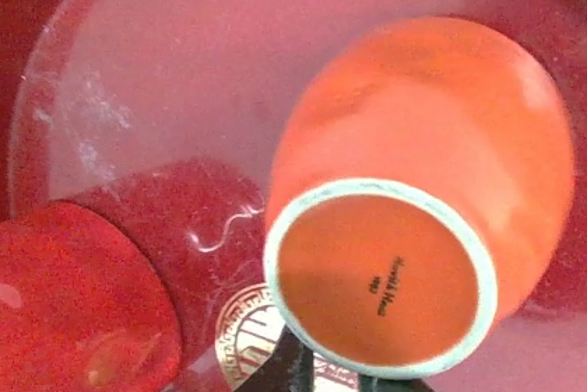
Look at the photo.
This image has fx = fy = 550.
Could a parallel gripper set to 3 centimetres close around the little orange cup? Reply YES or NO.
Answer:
NO
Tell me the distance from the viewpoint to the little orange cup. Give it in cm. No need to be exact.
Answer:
Looks like 8 centimetres.
